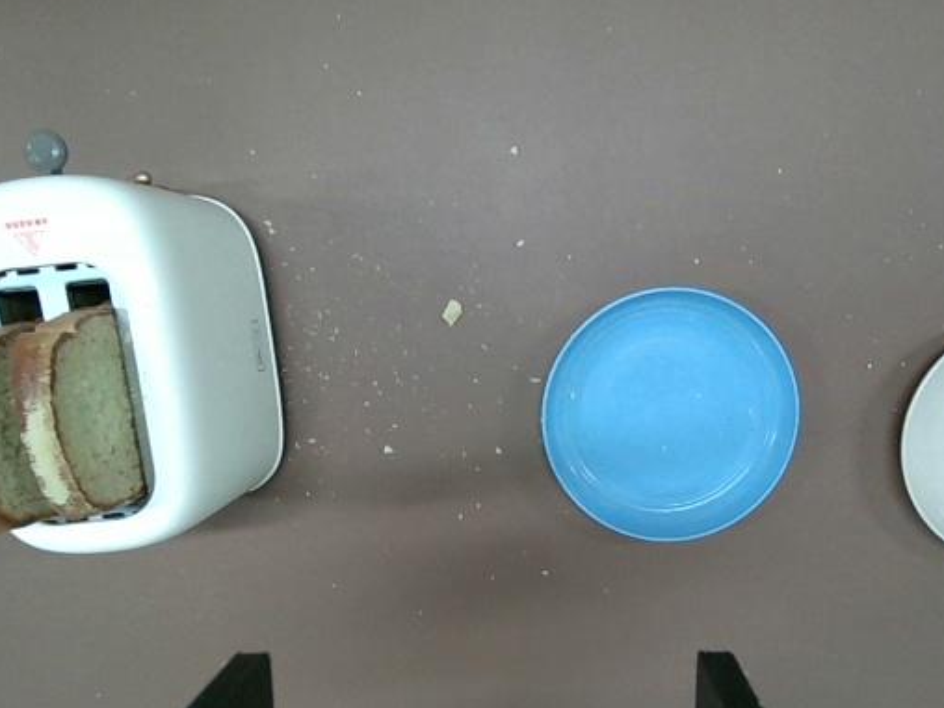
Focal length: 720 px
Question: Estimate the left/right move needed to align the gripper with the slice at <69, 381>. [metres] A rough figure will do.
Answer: Estimate: 0.23 m left.

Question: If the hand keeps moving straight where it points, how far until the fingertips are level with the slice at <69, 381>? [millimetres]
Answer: The slice at <69, 381>: 205 mm.

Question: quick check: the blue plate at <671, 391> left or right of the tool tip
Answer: It's right for the blue plate at <671, 391>.

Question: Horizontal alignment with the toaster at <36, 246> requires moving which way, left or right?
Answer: left

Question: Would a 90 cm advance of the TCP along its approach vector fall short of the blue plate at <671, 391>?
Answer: no

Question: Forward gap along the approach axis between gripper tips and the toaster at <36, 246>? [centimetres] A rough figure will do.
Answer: Still 25 cm.

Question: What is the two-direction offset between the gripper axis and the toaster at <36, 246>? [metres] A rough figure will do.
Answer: Move the gripper 0.27 m left and 0.12 m up.

